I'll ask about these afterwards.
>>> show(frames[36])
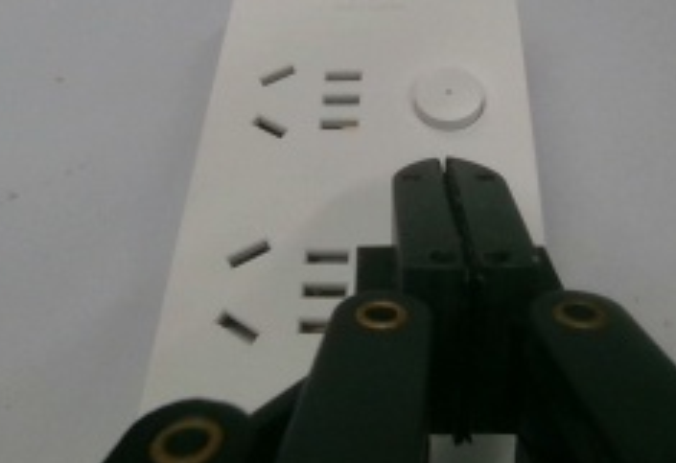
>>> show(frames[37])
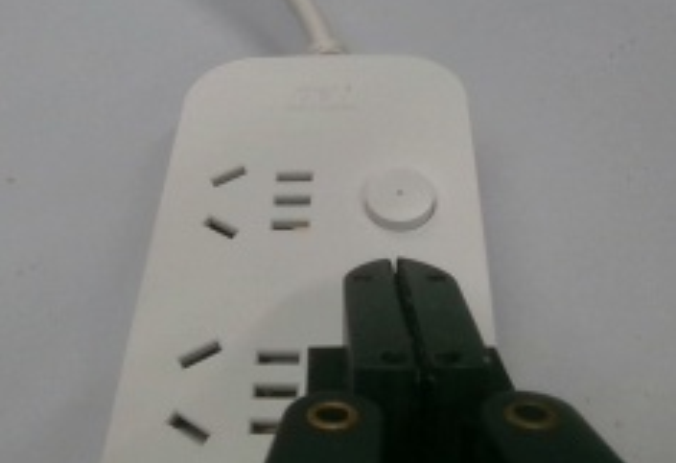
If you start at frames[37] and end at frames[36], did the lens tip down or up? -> Down.
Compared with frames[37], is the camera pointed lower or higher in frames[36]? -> Lower.
